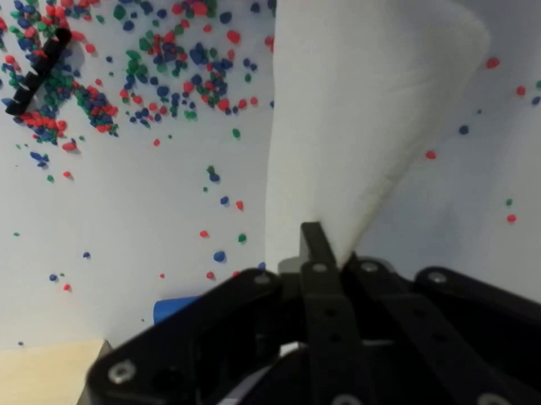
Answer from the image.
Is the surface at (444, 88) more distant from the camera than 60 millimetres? yes
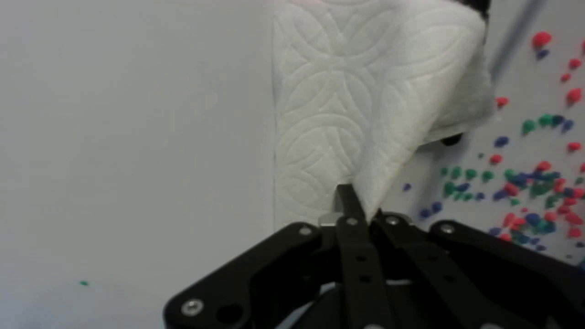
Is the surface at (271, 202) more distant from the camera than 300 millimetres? no
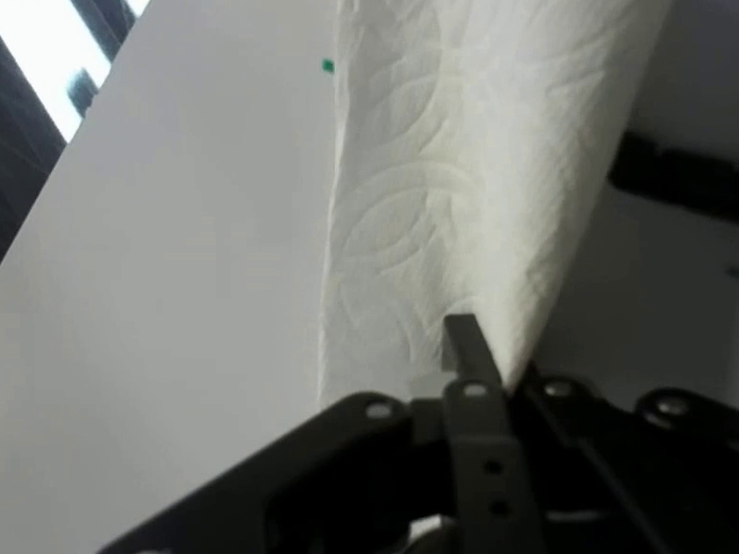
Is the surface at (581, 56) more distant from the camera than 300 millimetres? no
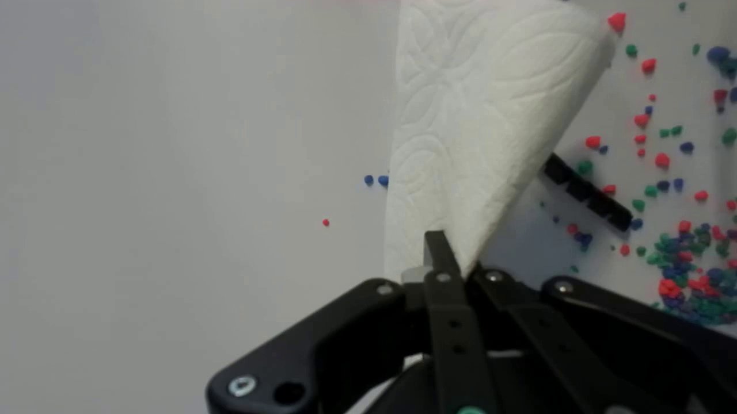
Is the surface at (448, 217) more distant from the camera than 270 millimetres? no
